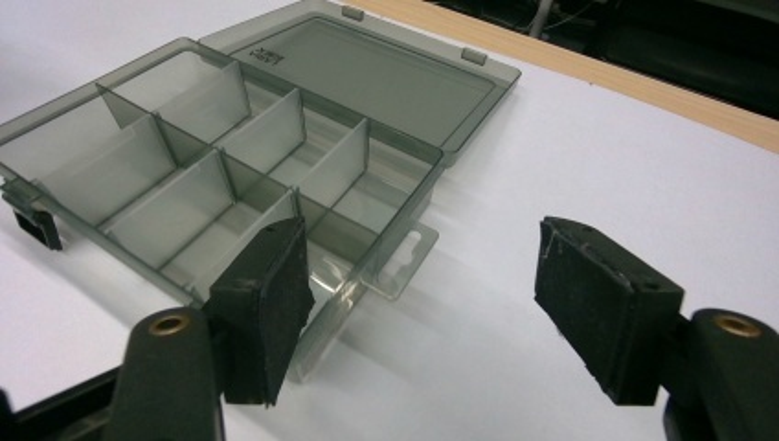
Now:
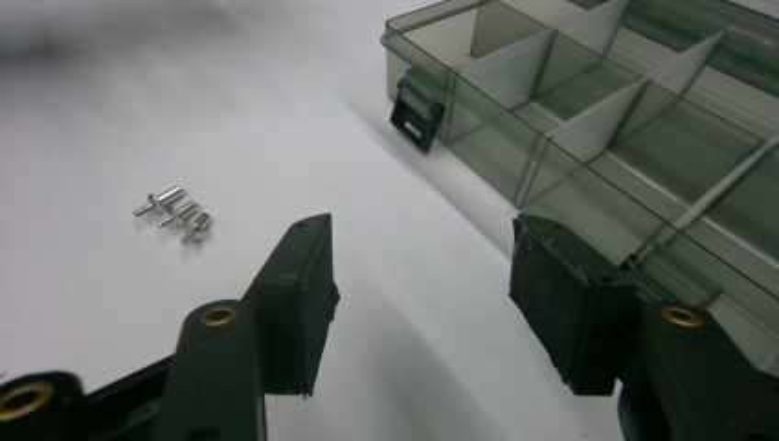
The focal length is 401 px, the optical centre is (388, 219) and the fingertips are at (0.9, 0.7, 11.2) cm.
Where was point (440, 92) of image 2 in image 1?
[34, 202]
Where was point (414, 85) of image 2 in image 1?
[12, 200]
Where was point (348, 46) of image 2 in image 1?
out of view
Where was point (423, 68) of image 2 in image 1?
[11, 185]
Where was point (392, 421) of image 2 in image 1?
out of view
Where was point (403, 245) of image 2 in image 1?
[26, 351]
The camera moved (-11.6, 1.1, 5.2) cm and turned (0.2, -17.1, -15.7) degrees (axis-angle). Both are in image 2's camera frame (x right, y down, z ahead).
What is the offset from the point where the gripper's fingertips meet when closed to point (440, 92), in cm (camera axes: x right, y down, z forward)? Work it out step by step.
Same point in image 1: (34, 202)
Lens distortion: small
With the camera's turn undone = (34, 202) rotated by (-0.2, 17.1, 15.7) degrees = (219, 142)
Disparity in x = 219 − 440 = -221 px
Pixels from centre = 219 − 388 = -169 px
Depth = (focal length × move right − pixels from centre × move ahead) ÷ disparity = (401 × (-11.6) − (-169) × 5.2) ÷ (-221) = (-4651.6 − (-878.8)) ÷ (-221) = -3772.8 ÷ (-221) = 17.1 cm
Right of the camera = (x − centre x) × depth ÷ focal length = (440 − 388) × 17.1 ÷ 401 = 2.2 cm
Down from the camera = (y − centre y) × depth ÷ focal length = (92 − 219) × 17.1 ÷ 401 = -5.4 cm
Offset = (right, down, depth) − fingertips = (2.2, -5.4, 17.1) − (0.9, 0.7, 11.2) = (1.3, -6.1, 5.9) cm
Between the fingers? no
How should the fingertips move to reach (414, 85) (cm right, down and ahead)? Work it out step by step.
Same point in image 1: (12, 200)
Lens distortion: small
With the camera's turn undone = (12, 200) rotated by (-0.2, 17.1, 15.7) degrees = (205, 137)
Disparity in x = 205 − 414 = -209 px
Pixels from centre = 205 − 388 = -183 px
Depth = (focal length × move right − pixels from centre × move ahead) ÷ disparity = (401 × (-11.6) − (-183) × 5.2) ÷ (-209) = (-4651.6 − (-951.6)) ÷ (-209) = -3700 ÷ (-209) = 17.7 cm
Right of the camera = (x − centre x) × depth ÷ focal length = (414 − 388) × 17.7 ÷ 401 = 1.1 cm
Down from the camera = (y − centre y) × depth ÷ focal length = (85 − 219) × 17.7 ÷ 401 = -5.9 cm
Offset = (right, down, depth) − fingertips = (1.1, -5.9, 17.7) − (0.9, 0.7, 11.2) = (0.2, -6.6, 6.5) cm
Between the fingers? no
